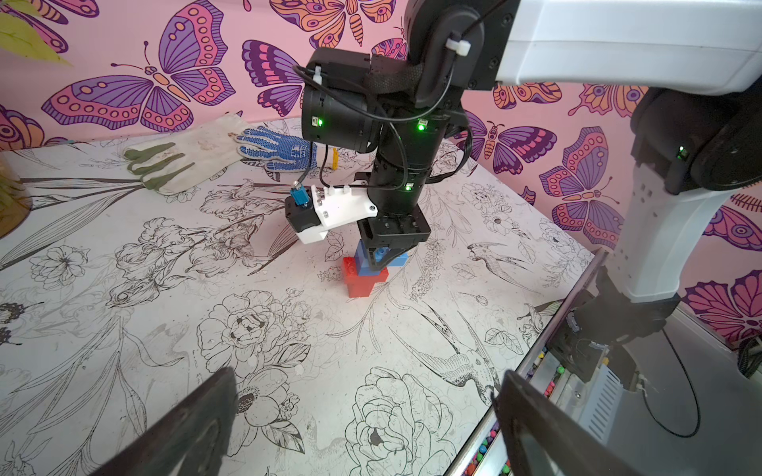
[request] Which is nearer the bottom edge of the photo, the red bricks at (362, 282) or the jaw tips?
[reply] The jaw tips are closer to the bottom edge than the red bricks at (362, 282).
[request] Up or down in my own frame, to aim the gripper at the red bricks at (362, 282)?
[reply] Move the gripper down.
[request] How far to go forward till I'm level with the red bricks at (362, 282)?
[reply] Something like 25.3 centimetres.
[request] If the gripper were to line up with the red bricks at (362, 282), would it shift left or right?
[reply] Looks like left.
